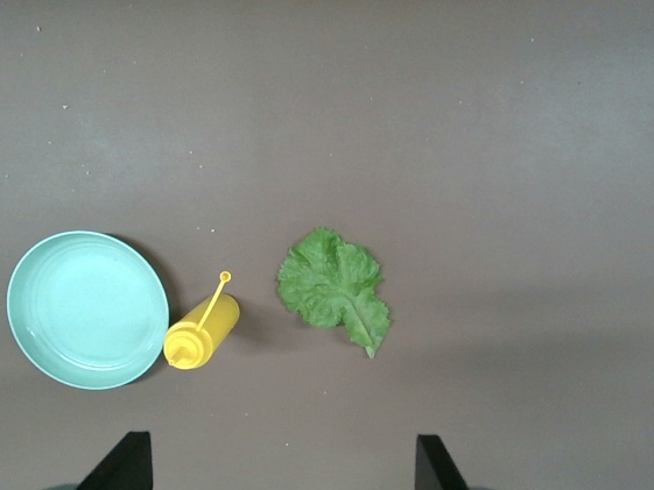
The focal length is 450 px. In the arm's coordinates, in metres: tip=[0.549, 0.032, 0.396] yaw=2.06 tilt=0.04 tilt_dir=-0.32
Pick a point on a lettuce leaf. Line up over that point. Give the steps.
Lettuce leaf: pixel (329, 276)
Where the gripper would land: (314, 285)
Offset right in the image ≈ 0.017 m
Offset up in the image ≈ 0.011 m
Image right, in the arm's axes = (cos(yaw), sin(yaw)) = (cos(2.06), sin(2.06)) = (-0.470, 0.883)
Image up, in the arm's axes = (-sin(yaw), cos(yaw)) = (-0.883, -0.470)
Move = offset right × image right + offset up × image up = 0.017 × (-0.470, 0.883) + 0.011 × (-0.883, -0.470) = (-0.018, 0.010) m
New position = tip + move = (0.549, 0.032) + (-0.018, 0.010) = (0.531, 0.042) m
Length of the move = √((-0.018)² + 0.010²) = 0.021 m
Lined up already (within 0.02 m)? 0.021 ≥ 0.02, so no
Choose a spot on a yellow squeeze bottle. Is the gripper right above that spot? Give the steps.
Yellow squeeze bottle: pixel (194, 338)
Where the gripper would land: (314, 285)
Offset right in the image ≈ -0.108 m
Offset up in the image ≈ -0.026 m
Image right, in the arm's axes = (cos(yaw), sin(yaw)) = (cos(2.06), sin(2.06)) = (-0.470, 0.883)
Image up, in the arm's axes = (-sin(yaw), cos(yaw)) = (-0.883, -0.470)
Move = offset right × image right + offset up × image up = -0.108 × (-0.470, 0.883) + (-0.026) × (-0.883, -0.470) = (0.074, -0.083) m
New position = tip + move = (0.549, 0.032) + (0.074, -0.083) = (0.623, -0.051) m
Length of the move = √(0.074² + (-0.083)²) = 0.111 m
Lined up (within 0.02 m)? 0.111 ≥ 0.02, so no
